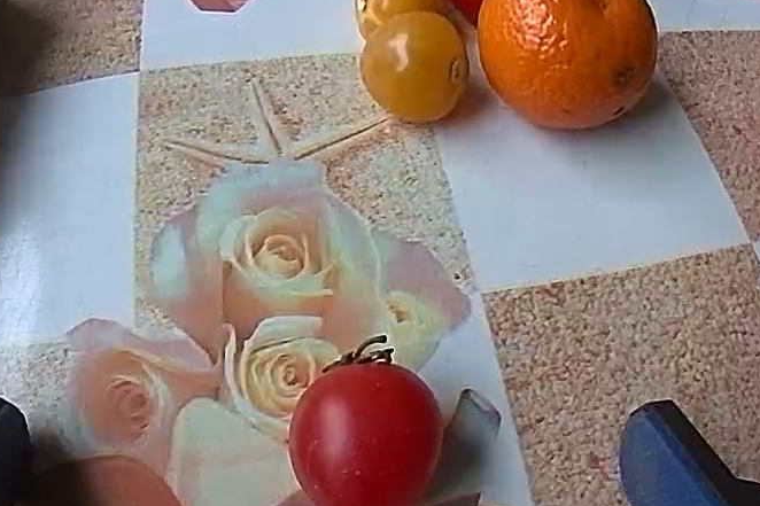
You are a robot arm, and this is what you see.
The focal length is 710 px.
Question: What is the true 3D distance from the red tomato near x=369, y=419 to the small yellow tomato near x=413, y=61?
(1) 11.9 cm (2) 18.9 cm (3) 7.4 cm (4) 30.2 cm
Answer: (3) 7.4 cm

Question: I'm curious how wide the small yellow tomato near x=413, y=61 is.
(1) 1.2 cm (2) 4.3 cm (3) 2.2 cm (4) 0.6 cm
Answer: (3) 2.2 cm

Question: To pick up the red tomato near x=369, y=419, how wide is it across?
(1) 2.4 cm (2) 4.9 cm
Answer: (1) 2.4 cm

